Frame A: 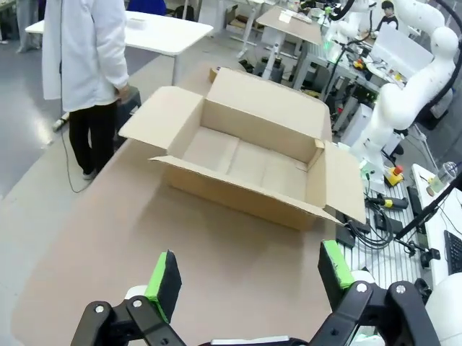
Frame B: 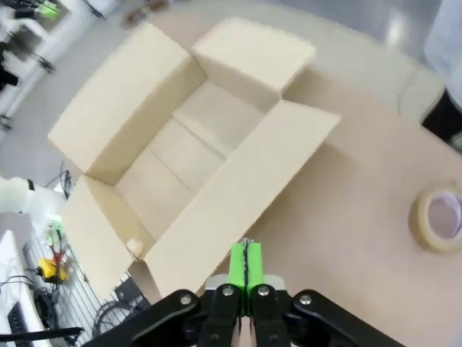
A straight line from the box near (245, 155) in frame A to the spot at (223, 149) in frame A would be 6.5 centimeters long.
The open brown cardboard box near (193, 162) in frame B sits 55.6 centimeters from the camera.
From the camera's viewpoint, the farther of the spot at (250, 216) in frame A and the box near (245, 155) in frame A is the box near (245, 155) in frame A.
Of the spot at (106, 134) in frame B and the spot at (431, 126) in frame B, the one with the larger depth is the spot at (431, 126) in frame B.
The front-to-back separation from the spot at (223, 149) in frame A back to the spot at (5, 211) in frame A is 51.1 centimeters.
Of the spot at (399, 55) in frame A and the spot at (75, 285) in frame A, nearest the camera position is the spot at (75, 285) in frame A.
